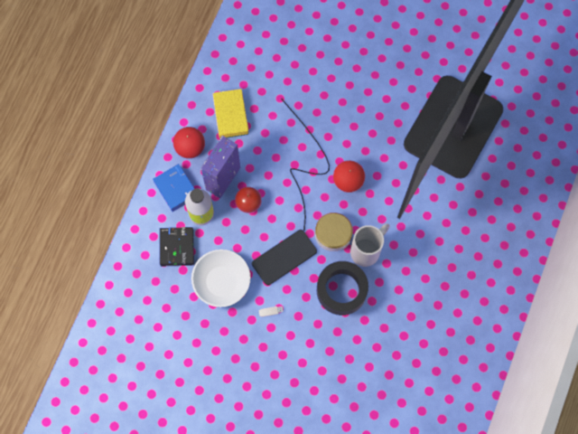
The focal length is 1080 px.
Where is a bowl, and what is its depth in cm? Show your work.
Location: (220, 278)
Edge pixels: (200, 298), (240, 258)
Apparent span = √((240 − 200)² + (298 − 258)²) = 57 px
Real span ≈ 12.7 cm
Distance from the camera = focal length × real span ÷ apparent span = 1080 × 12.7 ÷ 57 = 240.6 cm
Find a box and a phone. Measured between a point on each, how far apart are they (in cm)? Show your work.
Box: pixel (176, 246), depth ≈ 243.2 cm
Phone: pixel (284, 257), depth ≈ 244.5 cm
Difference across the image ≈ 24.3 cm
Depth difference = 244.5 − 243.2 = 1.3 cm
Straight-line distance = √(difference across the image² + depth difference²) = √(24.3² + 1.3²) = 24.3 cm
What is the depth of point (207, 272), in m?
2.436
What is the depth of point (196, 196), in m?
2.342
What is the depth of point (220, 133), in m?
2.504
